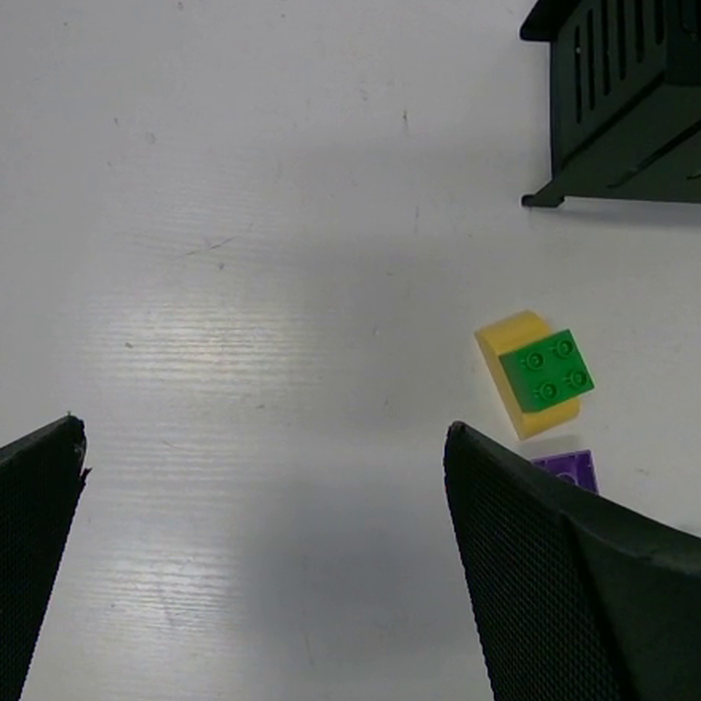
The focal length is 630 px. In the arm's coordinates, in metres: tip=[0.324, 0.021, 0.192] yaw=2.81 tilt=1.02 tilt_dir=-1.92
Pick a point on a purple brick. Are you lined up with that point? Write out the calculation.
Purple brick: pixel (577, 462)
Spot straight below the gripper: (269, 438)
Error right in the picture ≈ 0.156 m
Error up in the picture ≈ -0.012 m
Picture right, in the arm's axes = (cos(yaw), sin(yaw)) = (cos(2.81), sin(2.81)) = (-0.946, 0.326)
Picture up, in the arm's axes = (-sin(yaw), cos(yaw)) = (-0.326, -0.946)
Move = error right × picture right + error up × picture up = 0.156 × (-0.946, 0.326) + (-0.012) × (-0.326, -0.946) = (-0.144, 0.062) m
Goal = tip + move = (0.324, 0.021) + (-0.144, 0.062) = (0.180, 0.083) m
Length of the move = √((-0.144)² + 0.062²) = 0.157 m
Lined up (within 0.02 m)? 0.157 ≥ 0.02, so no
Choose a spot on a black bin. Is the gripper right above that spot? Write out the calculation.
Black bin: pixel (676, 61)
Spot straight below the gripper: (269, 438)
Error right in the picture ≈ 0.146 m
Error up in the picture ≈ 0.134 m
Picture right, in the arm's axes = (cos(yaw), sin(yaw)) = (cos(2.81), sin(2.81)) = (-0.946, 0.326)
Picture up, in the arm's axes = (-sin(yaw), cos(yaw)) = (-0.326, -0.946)
Move = error right × picture right + error up × picture up = 0.146 × (-0.946, 0.326) + 0.134 × (-0.326, -0.946) = (-0.182, -0.079) m
Goal = tip + move = (0.324, 0.021) + (-0.182, -0.079) = (0.142, -0.058) m
Length of the move = √((-0.182)² + (-0.079)²) = 0.198 m
Lined up (within 0.02 m)? 0.198 ≥ 0.02, so no
